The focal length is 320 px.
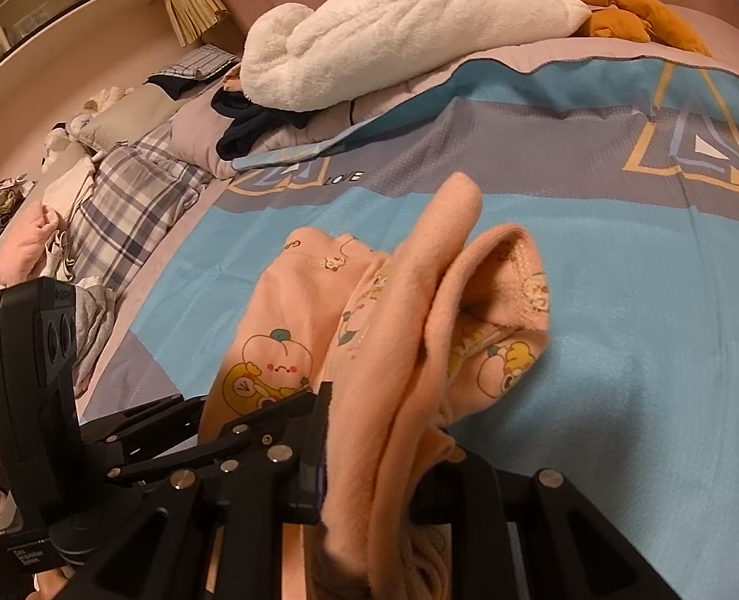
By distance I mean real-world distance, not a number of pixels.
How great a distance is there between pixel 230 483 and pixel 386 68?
1.427ft

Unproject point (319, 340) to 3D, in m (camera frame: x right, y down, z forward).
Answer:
(-0.026, 0.021, 0.165)

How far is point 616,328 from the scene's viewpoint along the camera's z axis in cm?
13.1

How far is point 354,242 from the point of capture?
0.652 feet

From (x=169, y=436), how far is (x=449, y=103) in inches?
15.17

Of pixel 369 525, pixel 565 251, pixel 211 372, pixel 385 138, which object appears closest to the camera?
pixel 369 525

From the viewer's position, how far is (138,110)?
2.610 ft

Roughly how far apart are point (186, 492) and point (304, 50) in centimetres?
46.7

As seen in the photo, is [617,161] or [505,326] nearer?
[505,326]

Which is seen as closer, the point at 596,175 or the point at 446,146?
the point at 596,175

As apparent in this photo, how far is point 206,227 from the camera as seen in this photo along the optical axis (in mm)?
467

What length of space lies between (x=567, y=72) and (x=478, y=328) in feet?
0.982

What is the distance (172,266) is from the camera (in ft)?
1.450

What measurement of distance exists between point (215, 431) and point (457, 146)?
1.039 ft

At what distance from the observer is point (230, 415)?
5.75 inches

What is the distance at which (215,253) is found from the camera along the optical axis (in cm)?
39.9

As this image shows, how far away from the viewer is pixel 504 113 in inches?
11.28

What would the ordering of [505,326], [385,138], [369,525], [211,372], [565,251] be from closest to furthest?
[369,525] < [505,326] < [565,251] < [211,372] < [385,138]

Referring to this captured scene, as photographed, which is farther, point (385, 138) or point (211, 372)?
point (385, 138)

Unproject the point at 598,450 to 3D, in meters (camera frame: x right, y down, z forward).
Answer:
(0.100, 0.064, 0.104)

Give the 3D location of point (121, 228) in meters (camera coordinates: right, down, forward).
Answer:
(-0.587, -0.177, 0.592)

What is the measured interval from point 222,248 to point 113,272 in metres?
0.426

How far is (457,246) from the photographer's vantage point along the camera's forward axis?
0.082 meters
